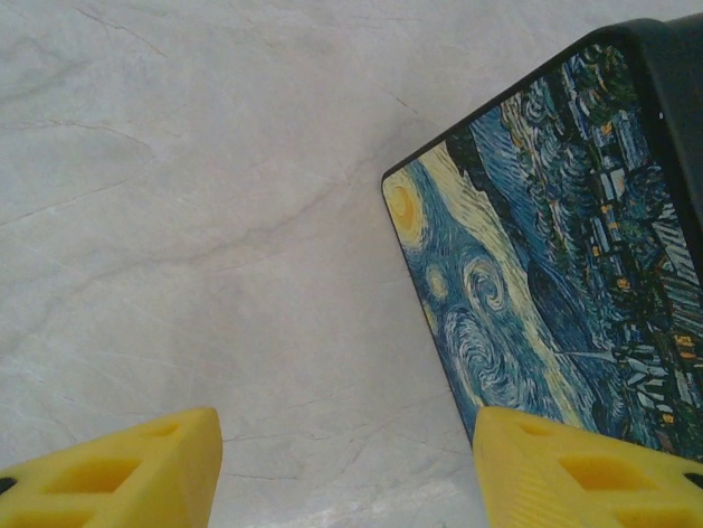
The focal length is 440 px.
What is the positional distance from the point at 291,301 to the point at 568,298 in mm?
151

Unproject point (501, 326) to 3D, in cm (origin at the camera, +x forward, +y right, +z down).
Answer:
(22.1, 7.5, 3.1)

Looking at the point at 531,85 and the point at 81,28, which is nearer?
the point at 531,85

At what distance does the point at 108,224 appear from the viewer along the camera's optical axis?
23.7 centimetres

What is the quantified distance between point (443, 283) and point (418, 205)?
4.8cm

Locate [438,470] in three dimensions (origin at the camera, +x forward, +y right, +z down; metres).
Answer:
(0.285, 0.057, 0.134)

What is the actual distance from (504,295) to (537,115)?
0.280 feet

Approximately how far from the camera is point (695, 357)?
136 mm

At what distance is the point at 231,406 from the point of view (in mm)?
249

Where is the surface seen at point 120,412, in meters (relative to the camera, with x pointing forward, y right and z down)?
(0.232, -0.125, 0.080)

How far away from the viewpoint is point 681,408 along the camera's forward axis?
0.476ft

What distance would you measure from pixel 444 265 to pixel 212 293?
0.134m

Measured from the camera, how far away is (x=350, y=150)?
280 millimetres

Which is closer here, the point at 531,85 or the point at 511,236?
the point at 531,85

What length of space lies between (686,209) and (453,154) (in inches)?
4.24

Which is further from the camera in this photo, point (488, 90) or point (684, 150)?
point (488, 90)

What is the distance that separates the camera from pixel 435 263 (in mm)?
260

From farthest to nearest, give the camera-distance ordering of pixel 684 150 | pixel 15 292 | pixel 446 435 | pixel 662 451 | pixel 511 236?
1. pixel 446 435
2. pixel 15 292
3. pixel 511 236
4. pixel 662 451
5. pixel 684 150

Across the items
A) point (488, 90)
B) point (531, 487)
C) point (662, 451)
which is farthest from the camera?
point (488, 90)

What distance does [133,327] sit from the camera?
0.237 m

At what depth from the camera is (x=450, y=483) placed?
28.7cm

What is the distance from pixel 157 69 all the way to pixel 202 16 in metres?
0.044

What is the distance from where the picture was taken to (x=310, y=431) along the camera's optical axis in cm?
26.2
